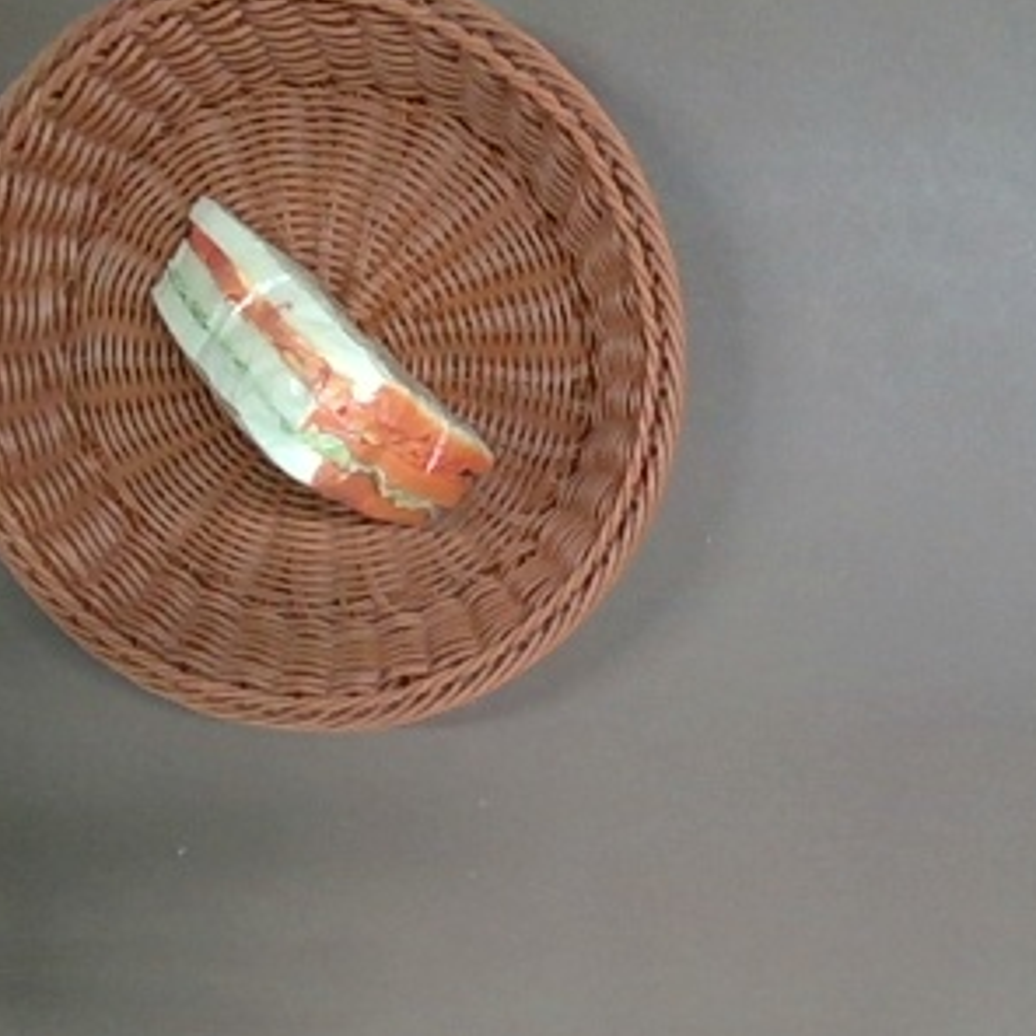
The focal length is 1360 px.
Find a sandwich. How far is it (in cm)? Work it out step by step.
Location: (316, 376)
Opposite edges: (171, 259), (439, 510)
Apparent size = sqrt((439 - 171)^2 + (510 - 259)^2) = 367 px
Actual size: about 14.3 cm
Depth = focal length * actual size / apparent size = 1360 * 14.3 / 367 = 53.0 cm
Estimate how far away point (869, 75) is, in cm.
55.9
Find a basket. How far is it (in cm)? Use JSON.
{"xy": [547, 512], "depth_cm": 58.1}
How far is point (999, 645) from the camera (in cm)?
60.9
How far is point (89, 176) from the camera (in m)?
0.54
